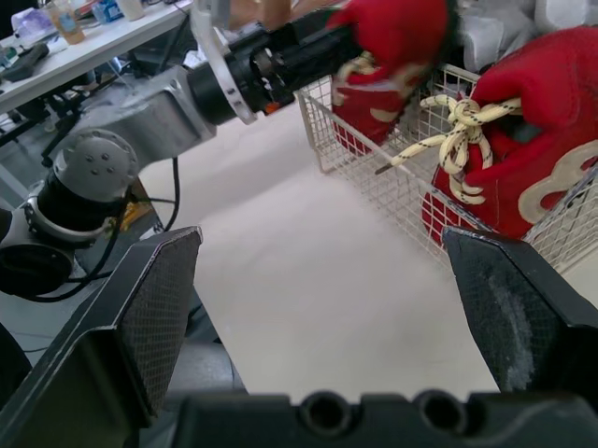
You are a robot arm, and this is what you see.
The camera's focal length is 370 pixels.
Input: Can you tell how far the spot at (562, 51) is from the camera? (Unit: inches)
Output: Estimated at 6in.
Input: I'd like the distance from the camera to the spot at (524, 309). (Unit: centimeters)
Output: Estimated at 7cm.
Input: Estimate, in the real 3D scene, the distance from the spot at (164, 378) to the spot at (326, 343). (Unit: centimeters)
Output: ~23cm
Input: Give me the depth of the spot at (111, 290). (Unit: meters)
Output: I'd say 0.07m.
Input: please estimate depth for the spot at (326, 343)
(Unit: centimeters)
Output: Around 29cm.
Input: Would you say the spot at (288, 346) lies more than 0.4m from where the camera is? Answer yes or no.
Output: no
